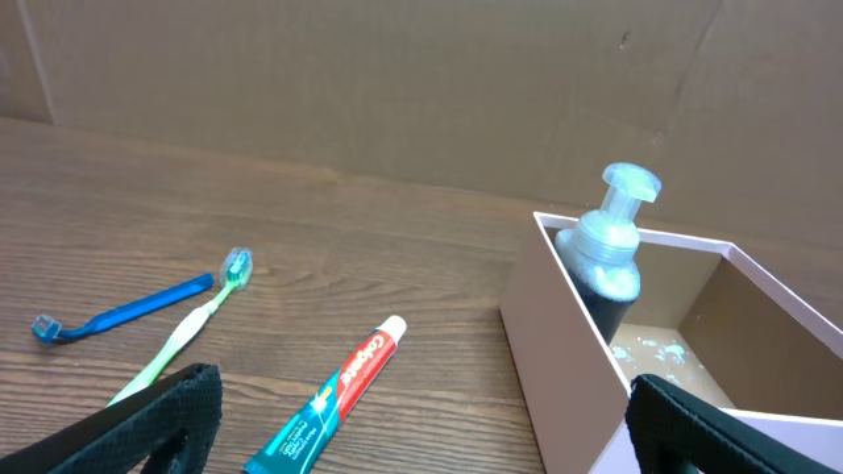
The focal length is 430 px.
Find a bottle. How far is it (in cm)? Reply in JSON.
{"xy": [596, 248], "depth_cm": 27.9}
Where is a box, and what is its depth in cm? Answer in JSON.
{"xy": [721, 331], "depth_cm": 35.9}
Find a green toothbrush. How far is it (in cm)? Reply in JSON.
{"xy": [235, 274], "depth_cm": 34.7}
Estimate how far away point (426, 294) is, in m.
0.397
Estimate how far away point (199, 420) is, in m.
0.088
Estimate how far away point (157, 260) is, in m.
0.368
